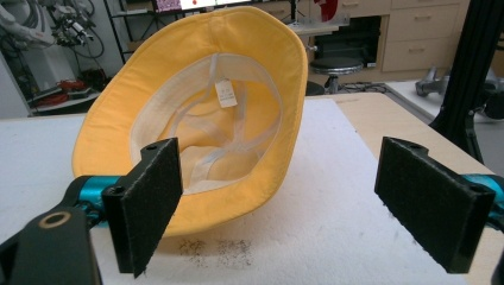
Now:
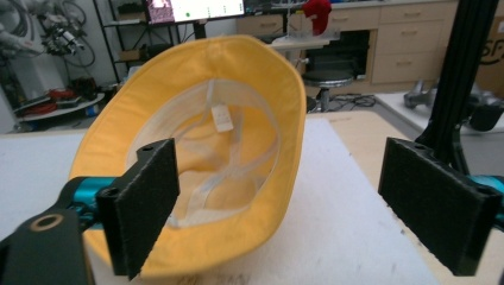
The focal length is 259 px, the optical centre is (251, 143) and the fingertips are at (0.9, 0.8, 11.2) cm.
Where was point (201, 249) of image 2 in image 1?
[201, 212]
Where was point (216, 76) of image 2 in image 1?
[219, 50]
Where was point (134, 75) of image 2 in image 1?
[138, 50]
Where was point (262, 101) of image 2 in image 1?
[264, 73]
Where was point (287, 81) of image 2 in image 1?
[289, 48]
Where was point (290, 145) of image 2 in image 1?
[291, 110]
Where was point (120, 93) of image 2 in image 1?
[124, 69]
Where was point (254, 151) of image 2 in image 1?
[258, 127]
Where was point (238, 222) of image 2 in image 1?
[238, 188]
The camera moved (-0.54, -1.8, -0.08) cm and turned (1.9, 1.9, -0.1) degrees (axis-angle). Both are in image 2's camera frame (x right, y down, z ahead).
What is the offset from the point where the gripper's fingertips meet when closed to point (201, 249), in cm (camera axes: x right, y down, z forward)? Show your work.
Match in image 1: (201, 212)
Lens distortion: small
Without the rotation = (201, 212) rotated by (-1.9, -1.9, 0.1) degrees = (191, 222)
Shift in y = 222 - 249 = -27 px
Pixels from centre = 222 - 143 = 79 px
Depth = (focal length × move down - pixels from centre × move ahead) / shift = (259 × (-1.8) - 79 × (-0.08)) / (-27) = (-466.2 - (-6.32)) / (-27) = -459.88 / (-27) = 17.0 cm
Right of the camera = (x - centre x) × depth / focal length = (201 - 251) × 17.0 / 259 = -3.3 cm
Down from the camera = (y - centre y) × depth / focal length = (249 - 143) × 17.0 / 259 = 7.0 cm
From the fingertips = (right, down, depth) - fingertips = (-3.3, 7.0, 17.0) - (0.9, 0.8, 11.2) = (-4.2, 6.2, 5.8) cm
Between the fingers? no
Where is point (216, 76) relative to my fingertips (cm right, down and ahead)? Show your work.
Match in image 1: (219, 50)
Lens distortion: small
Without the rotation = (219, 50) rotated by (-1.9, -1.9, 0.1) degrees = (211, 59)
Shift in y = 59 - 76 = -17 px
Pixels from centre = 59 - 143 = -84 px
Depth = (focal length × move down - pixels from centre × move ahead) / shift = (259 × (-1.8) - (-84) × (-0.08)) / (-17) = (-466.2 - 6.72) / (-17) = -472.92 / (-17) = 27.8 cm
Right of the camera = (x - centre x) × depth / focal length = (216 - 251) × 27.8 / 259 = -3.8 cm
Down from the camera = (y - centre y) × depth / focal length = (76 - 143) × 27.8 / 259 = -7.2 cm
From the fingertips = (right, down, depth) - fingertips = (-3.8, -7.2, 27.8) - (0.9, 0.8, 11.2) = (-4.7, -8.0, 16.6) cm
Between the fingers? no
